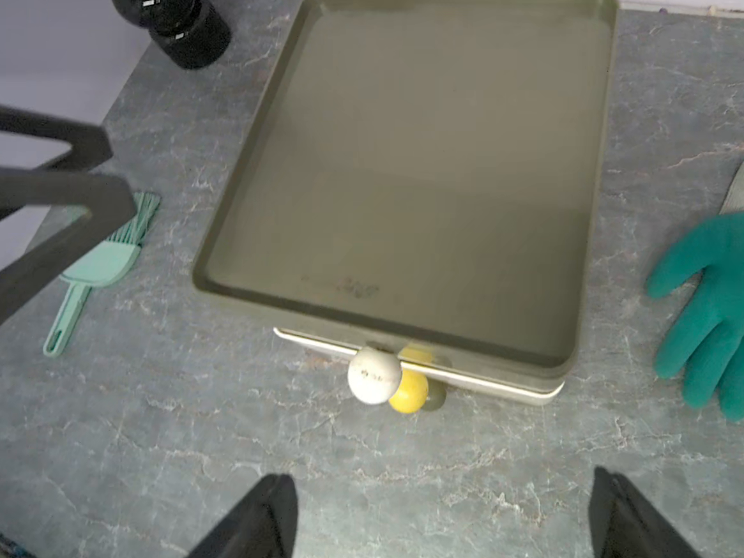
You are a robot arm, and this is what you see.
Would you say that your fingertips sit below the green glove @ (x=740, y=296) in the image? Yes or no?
yes
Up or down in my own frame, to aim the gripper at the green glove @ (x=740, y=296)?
down
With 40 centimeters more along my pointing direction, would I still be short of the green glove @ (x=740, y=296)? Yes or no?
no
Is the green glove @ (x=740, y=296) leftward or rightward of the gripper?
right
